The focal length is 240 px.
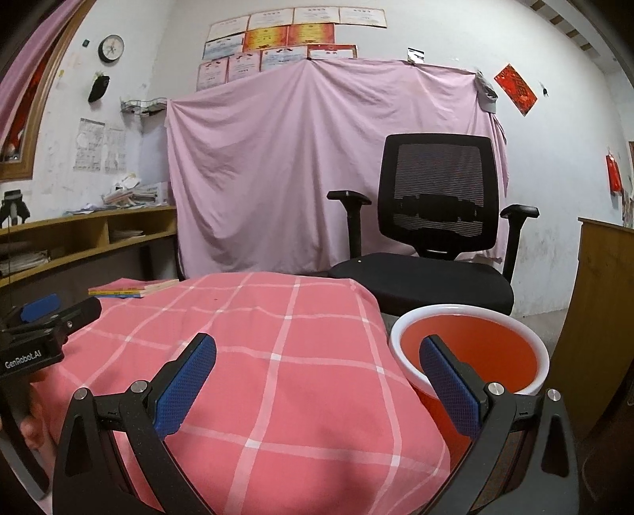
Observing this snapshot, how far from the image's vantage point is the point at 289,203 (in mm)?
1152

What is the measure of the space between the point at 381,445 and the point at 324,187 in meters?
1.073

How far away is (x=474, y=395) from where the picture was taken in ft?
0.199

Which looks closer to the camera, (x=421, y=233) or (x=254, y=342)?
(x=254, y=342)

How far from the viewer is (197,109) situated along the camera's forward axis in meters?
1.047

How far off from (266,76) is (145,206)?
0.914 m

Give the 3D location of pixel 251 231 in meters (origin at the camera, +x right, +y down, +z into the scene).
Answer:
(-0.317, -0.167, 1.187)

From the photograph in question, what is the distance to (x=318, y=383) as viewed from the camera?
0.197m

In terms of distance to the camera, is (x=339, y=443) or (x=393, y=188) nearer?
(x=339, y=443)

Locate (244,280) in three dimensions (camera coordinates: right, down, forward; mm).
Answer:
(-140, 31, 470)

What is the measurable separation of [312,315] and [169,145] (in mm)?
1304

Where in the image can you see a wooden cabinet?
(598, 300)

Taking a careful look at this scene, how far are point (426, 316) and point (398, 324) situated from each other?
8.4cm

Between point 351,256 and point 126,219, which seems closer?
point 351,256

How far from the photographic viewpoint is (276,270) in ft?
4.032

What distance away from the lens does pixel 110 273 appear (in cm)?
99.5

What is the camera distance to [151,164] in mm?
1151

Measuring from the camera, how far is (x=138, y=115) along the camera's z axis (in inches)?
40.44
